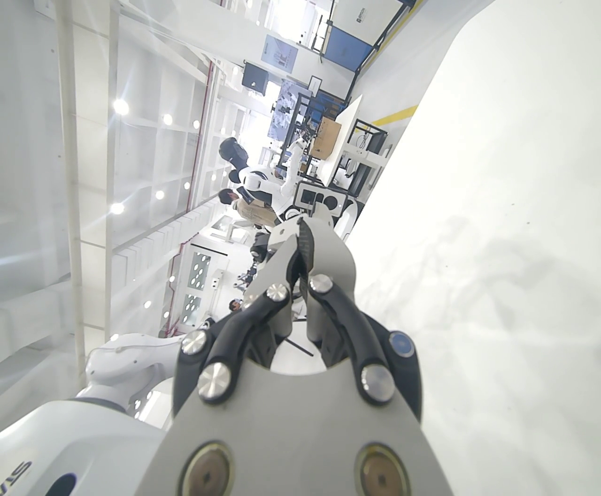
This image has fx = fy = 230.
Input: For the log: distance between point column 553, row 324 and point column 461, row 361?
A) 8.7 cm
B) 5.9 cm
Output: A
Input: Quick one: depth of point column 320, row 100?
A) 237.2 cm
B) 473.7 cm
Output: B
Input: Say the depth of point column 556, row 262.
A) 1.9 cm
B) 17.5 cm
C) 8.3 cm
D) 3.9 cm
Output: B
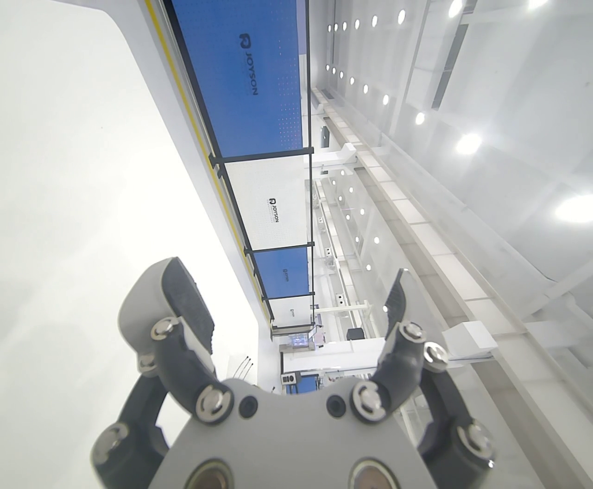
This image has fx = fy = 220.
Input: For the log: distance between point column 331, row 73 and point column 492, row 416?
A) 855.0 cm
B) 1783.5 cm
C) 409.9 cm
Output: A
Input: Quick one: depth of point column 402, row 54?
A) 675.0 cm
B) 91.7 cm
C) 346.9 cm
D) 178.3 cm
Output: C
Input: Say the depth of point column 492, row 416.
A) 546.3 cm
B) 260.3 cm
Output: B
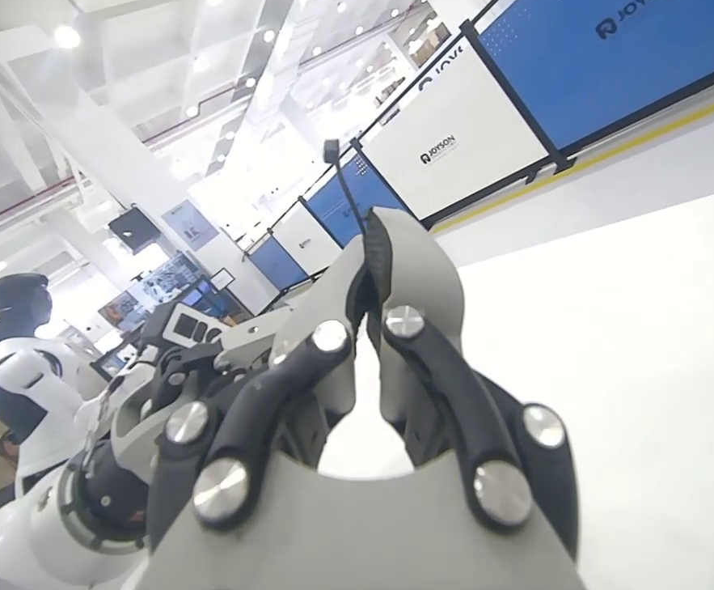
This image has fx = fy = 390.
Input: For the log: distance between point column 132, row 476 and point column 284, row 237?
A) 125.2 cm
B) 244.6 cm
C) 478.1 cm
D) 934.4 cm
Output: C
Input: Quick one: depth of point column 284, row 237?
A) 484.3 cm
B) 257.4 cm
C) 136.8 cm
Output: A
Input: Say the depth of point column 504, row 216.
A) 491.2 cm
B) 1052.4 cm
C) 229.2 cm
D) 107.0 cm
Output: C
